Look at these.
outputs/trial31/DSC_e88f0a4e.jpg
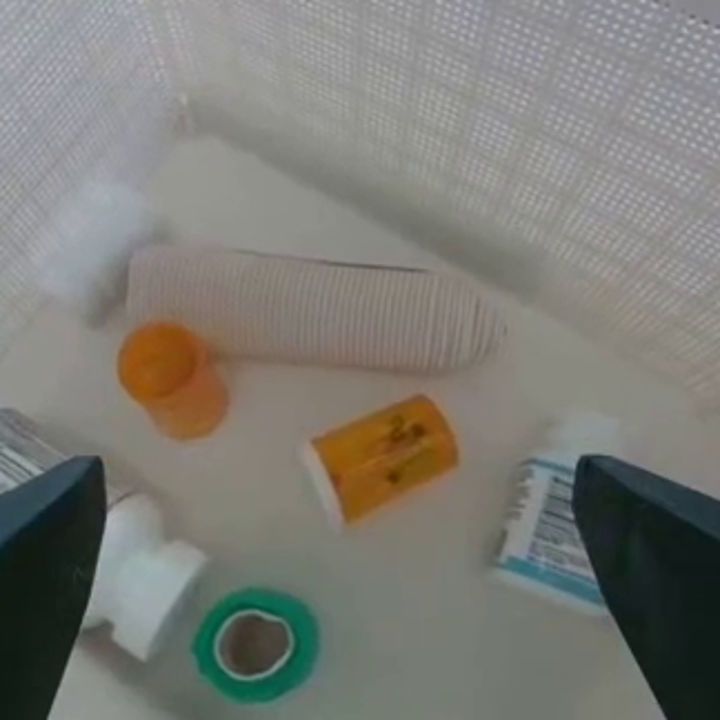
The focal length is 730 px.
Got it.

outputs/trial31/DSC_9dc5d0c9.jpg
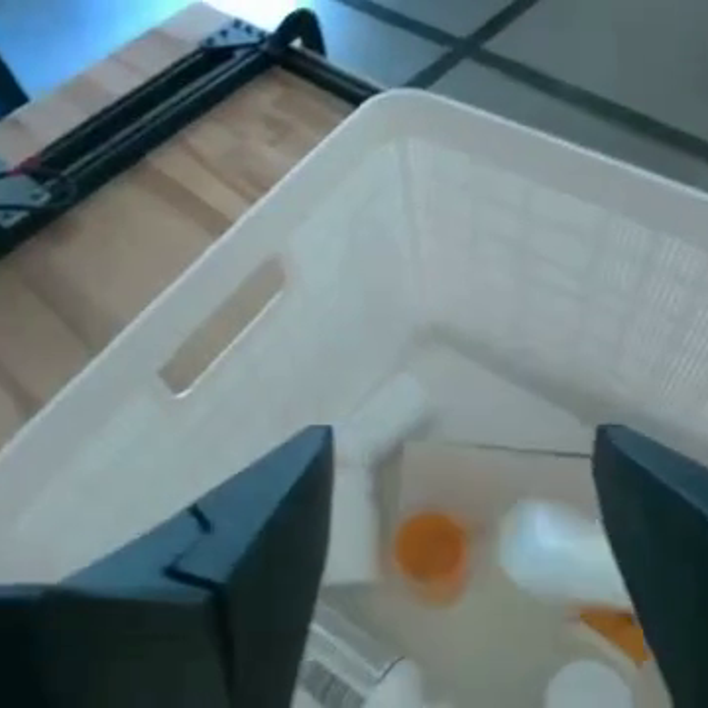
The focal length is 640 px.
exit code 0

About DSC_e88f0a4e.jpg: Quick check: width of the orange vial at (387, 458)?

1.6 inches

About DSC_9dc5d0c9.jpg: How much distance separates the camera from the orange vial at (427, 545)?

About 14.8 inches from the camera.

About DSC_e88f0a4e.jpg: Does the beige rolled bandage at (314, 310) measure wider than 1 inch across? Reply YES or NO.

YES

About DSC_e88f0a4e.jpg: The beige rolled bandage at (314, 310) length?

Roughly 7.7 inches at its longest.

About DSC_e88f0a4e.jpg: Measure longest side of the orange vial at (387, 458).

Around 2.5 inches, longest side.

